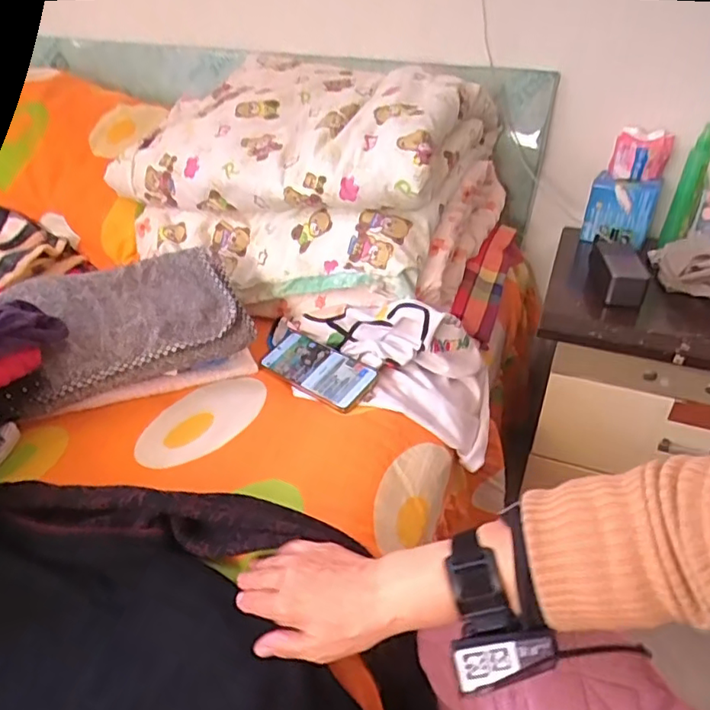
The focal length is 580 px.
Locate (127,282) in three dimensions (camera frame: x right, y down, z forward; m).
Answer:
(-0.314, -0.100, 0.798)

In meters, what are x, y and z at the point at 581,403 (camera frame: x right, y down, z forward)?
(0.363, 0.077, 0.926)

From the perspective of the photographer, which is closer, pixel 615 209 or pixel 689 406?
pixel 689 406

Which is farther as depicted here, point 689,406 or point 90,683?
point 689,406

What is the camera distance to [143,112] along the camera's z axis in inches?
44.79

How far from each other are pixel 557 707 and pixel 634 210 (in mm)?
920

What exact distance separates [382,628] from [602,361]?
59.8 cm

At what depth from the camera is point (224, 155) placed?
0.87 metres

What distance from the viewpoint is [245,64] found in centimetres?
116.1

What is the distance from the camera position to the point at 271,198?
2.686 feet

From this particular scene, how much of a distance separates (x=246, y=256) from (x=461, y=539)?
627 mm

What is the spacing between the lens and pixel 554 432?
38.28 inches

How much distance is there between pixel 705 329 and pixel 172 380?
832mm

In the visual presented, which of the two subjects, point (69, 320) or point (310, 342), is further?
point (310, 342)

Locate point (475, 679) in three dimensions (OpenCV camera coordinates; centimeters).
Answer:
(7.8, 21.0, 37.4)

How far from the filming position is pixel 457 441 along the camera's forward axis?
0.76 metres

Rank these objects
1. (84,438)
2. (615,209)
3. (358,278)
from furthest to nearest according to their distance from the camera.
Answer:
(615,209)
(358,278)
(84,438)

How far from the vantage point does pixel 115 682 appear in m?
0.42

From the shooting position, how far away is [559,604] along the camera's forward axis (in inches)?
14.33

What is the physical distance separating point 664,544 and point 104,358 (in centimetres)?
62.6

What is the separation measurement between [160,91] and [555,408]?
1093 mm

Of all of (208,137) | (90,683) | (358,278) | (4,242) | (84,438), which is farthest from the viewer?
(4,242)

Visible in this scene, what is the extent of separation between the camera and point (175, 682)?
1.375 feet
